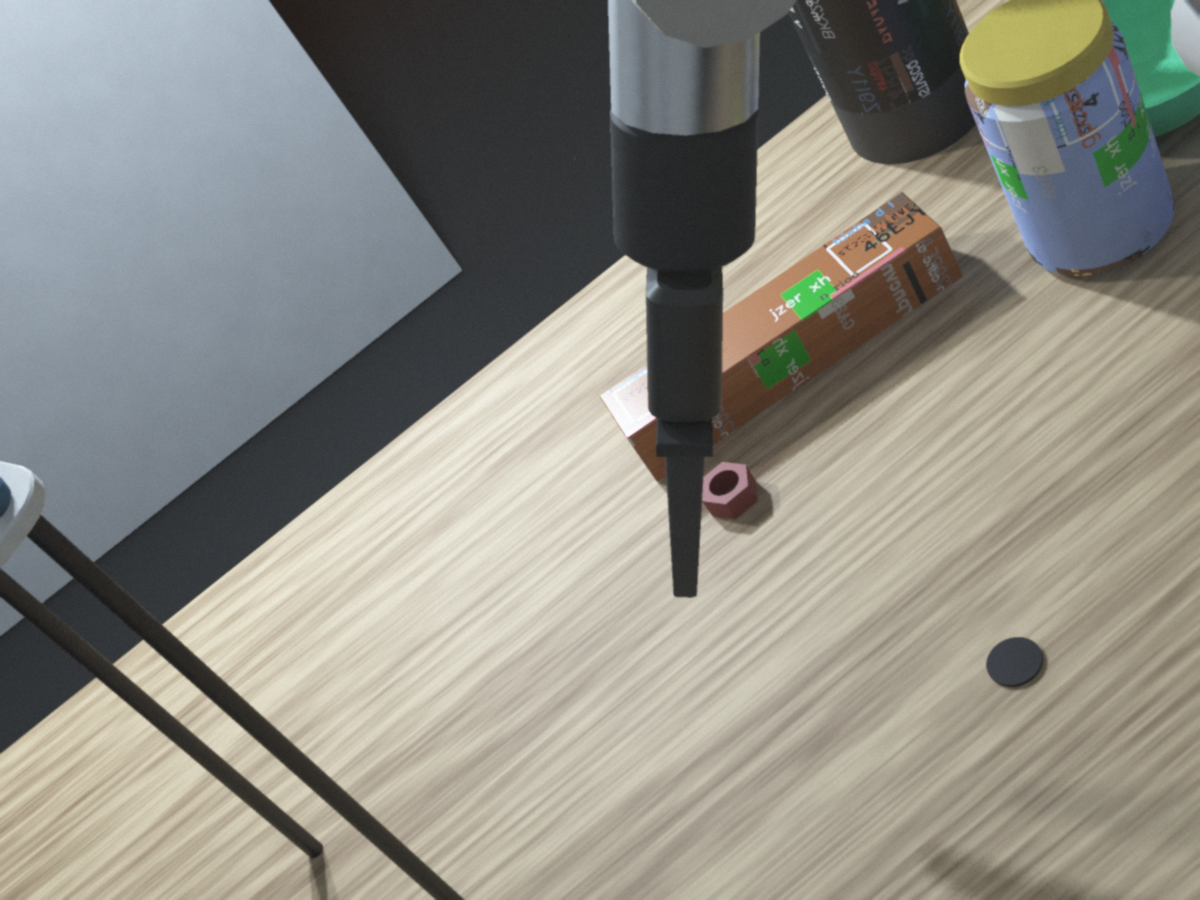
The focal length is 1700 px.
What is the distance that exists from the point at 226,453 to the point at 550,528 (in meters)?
1.35

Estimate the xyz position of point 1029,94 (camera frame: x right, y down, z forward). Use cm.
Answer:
(19.9, -16.5, 78.9)

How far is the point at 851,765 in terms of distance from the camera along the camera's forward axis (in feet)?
2.46

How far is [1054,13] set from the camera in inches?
31.74

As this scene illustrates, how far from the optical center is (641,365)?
0.99 m

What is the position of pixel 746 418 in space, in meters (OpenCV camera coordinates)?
(0.079, -0.017, 0.916)

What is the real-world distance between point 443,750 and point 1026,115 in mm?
423

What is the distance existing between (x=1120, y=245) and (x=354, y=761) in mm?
472

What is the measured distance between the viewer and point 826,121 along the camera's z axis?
1.06m

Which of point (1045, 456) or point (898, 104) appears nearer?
point (1045, 456)

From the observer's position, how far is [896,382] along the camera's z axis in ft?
2.91

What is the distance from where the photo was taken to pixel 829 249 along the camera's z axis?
3.010ft

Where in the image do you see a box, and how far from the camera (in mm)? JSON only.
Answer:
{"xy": [808, 319], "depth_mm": 893}

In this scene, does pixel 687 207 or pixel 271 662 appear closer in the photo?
pixel 687 207

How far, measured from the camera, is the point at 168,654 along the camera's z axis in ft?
2.12

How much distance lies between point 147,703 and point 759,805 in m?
0.28

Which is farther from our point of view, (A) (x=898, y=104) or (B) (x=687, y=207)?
(A) (x=898, y=104)

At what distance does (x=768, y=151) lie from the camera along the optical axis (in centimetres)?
106.6

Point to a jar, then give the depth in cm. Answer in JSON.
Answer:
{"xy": [1067, 133], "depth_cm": 79.9}
